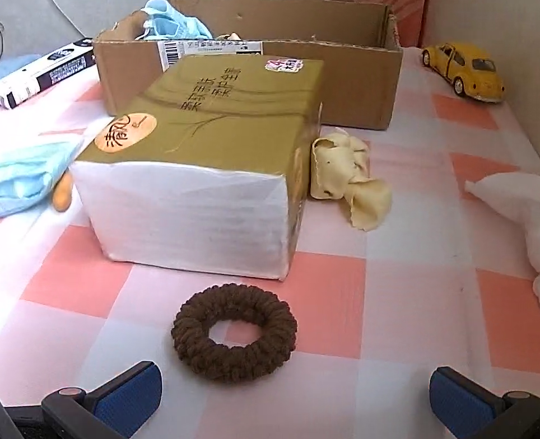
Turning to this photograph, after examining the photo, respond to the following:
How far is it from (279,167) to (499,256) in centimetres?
12.8

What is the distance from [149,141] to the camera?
0.557 ft

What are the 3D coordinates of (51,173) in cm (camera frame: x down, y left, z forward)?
(-2.9, 12.5, 21.6)

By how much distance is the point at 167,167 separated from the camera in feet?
0.515

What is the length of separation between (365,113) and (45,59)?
1.305 ft

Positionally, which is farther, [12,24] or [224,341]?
[12,24]

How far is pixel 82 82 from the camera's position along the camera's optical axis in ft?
1.340

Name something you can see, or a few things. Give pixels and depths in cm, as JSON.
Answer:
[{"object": "gold tissue pack", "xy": [205, 162], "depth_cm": 15.6}, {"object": "yellow toy car", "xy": [466, 70], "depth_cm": 34.4}, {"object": "cardboard box", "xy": [361, 85], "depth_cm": 26.9}, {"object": "yellow cloth", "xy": [351, 179], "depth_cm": 21.3}, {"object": "blue mask", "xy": [166, 22], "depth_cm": 32.3}, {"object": "brown scrunchie", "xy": [234, 331], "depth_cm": 16.6}]

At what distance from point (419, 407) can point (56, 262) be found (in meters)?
0.188

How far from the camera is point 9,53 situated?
1363mm

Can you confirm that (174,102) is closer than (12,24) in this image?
Yes

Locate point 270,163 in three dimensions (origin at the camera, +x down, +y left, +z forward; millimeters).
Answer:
(-21, 0, 155)

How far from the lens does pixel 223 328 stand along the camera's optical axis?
0.550 feet

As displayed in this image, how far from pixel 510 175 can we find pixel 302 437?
171 mm

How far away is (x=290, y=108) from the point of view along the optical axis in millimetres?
187

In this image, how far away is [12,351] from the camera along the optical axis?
0.159 m

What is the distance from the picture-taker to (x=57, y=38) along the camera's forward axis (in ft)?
4.333

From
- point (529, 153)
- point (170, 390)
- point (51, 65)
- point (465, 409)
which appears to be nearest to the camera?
point (465, 409)
